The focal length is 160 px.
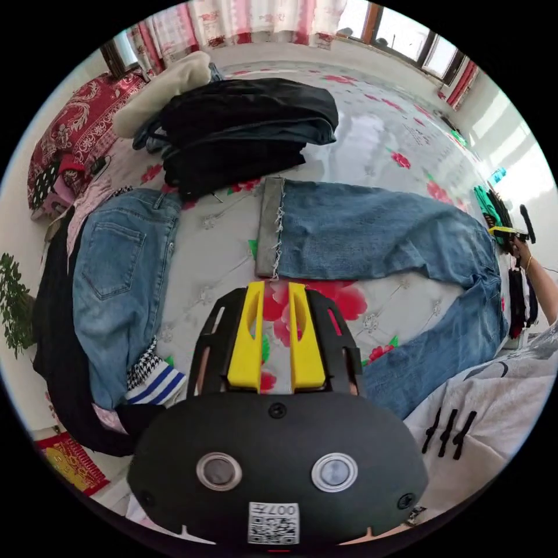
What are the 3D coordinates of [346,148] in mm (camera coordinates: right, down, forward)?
(172, -355, 322)

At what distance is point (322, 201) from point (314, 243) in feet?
0.32

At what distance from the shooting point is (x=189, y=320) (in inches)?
10.14

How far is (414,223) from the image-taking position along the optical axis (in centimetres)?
26.1

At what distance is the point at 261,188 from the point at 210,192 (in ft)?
0.35

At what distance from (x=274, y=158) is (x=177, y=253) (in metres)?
0.27

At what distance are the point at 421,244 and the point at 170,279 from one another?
511 millimetres

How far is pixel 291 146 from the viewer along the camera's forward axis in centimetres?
25.8

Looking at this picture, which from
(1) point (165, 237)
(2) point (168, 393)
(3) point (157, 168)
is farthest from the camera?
(3) point (157, 168)

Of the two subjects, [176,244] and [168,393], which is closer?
[168,393]

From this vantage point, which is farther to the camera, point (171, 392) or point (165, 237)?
point (165, 237)

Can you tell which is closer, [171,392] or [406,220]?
[171,392]

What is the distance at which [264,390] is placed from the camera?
240 mm

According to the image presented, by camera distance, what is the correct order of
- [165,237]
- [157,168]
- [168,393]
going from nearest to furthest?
[168,393] → [165,237] → [157,168]

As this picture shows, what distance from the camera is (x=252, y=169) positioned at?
0.923ft

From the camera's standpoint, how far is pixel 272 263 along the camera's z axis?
0.26m

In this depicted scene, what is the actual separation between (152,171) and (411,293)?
721 millimetres

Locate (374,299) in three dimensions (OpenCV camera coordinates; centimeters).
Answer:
(16.5, 2.6, 25.9)

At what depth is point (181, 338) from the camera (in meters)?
0.25

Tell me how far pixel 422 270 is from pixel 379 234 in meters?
0.13

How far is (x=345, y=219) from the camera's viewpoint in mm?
268

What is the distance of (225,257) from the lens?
274mm

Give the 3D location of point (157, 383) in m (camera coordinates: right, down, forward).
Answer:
(-0.215, 0.173, 0.202)
